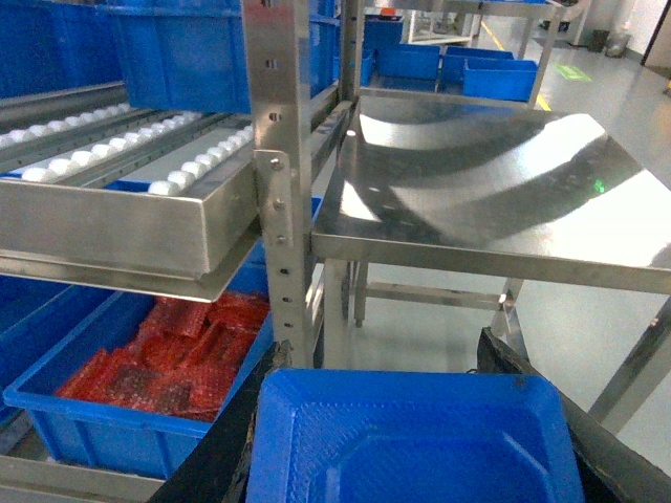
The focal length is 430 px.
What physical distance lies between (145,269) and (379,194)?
36.7 cm

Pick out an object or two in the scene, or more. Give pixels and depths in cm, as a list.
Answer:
- bottom shelf (73, 477): 70.0 cm
- red-packet tote (106, 424): 63.9 cm

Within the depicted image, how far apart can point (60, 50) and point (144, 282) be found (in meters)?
0.706

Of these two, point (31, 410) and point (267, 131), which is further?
point (31, 410)

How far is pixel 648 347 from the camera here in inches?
24.36

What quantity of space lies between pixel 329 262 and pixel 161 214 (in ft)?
0.884

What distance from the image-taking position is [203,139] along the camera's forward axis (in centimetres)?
77.4

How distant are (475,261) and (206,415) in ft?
1.677

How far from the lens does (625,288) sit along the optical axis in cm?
52.9

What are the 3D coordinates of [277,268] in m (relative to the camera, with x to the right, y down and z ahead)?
(-0.085, 0.008, 0.535)

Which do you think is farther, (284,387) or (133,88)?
(133,88)

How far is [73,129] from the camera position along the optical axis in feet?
2.209

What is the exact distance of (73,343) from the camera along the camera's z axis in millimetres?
754

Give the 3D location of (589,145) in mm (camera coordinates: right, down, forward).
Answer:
(497, -238, 853)

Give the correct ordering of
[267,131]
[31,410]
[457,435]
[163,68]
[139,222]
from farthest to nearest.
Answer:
[163,68] → [31,410] → [267,131] → [139,222] → [457,435]

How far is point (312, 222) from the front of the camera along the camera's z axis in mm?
576

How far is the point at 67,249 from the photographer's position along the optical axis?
36.8 cm

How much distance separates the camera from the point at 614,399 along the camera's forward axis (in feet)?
2.254
